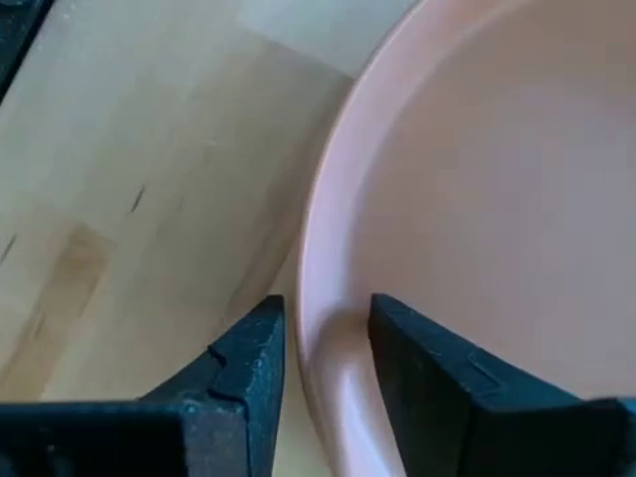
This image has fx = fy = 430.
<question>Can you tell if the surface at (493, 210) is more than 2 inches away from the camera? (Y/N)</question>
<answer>Y</answer>
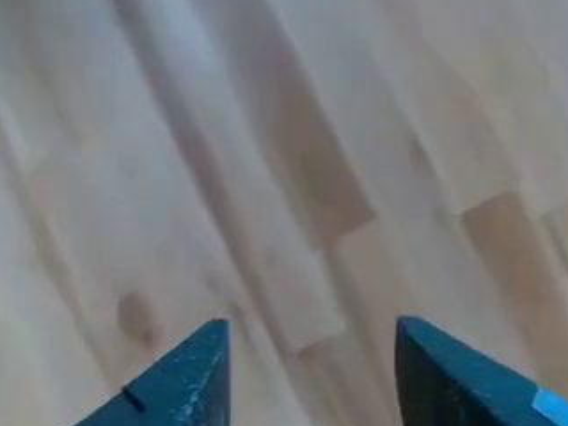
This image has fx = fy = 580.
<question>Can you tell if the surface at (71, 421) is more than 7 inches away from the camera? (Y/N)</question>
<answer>Y</answer>
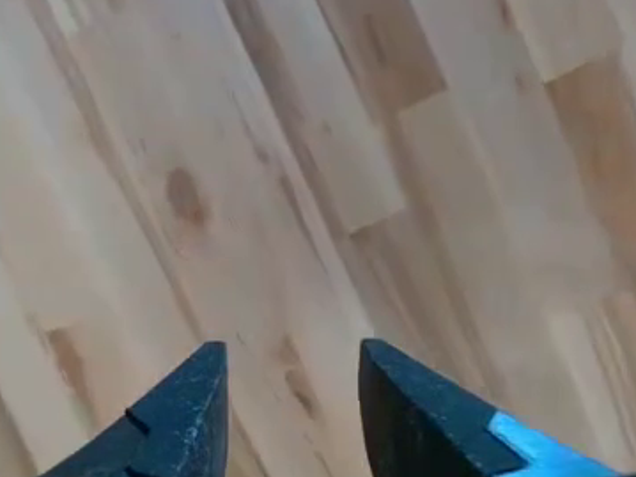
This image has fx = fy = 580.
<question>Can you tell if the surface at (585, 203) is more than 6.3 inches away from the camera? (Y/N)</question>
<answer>Y</answer>
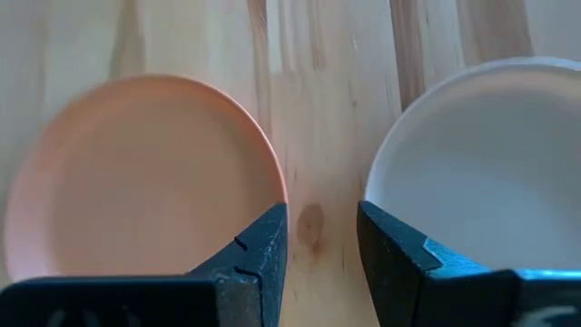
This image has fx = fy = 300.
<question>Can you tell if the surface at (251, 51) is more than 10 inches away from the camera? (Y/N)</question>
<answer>N</answer>
